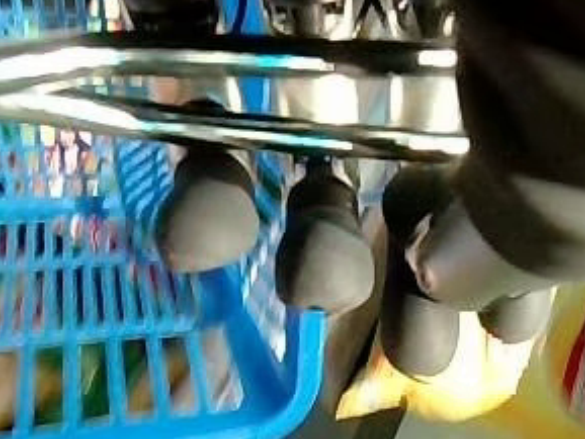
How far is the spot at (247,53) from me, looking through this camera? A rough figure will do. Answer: 11 centimeters
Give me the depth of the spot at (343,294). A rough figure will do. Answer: 11 centimeters
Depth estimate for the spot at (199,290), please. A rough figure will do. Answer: 34 centimeters
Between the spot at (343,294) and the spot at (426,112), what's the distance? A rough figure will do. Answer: 4 centimeters
